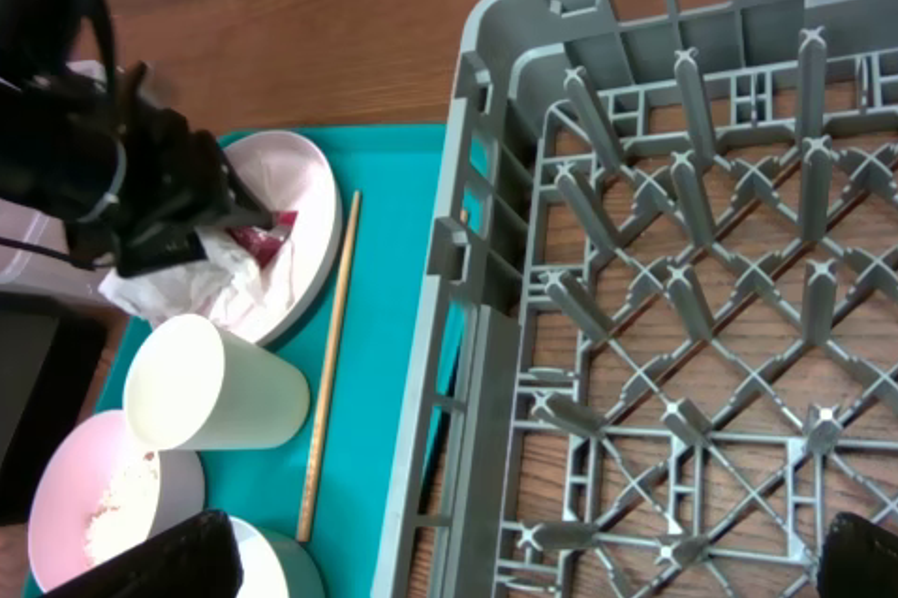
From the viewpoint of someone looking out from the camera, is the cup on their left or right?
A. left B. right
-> A
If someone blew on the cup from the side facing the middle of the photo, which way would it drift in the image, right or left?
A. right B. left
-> B
